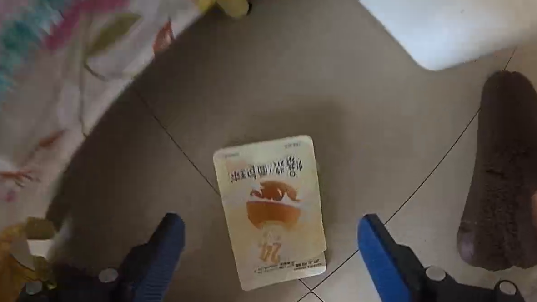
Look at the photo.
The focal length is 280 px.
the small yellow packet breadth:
3.4 inches.
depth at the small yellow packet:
9.8 inches.
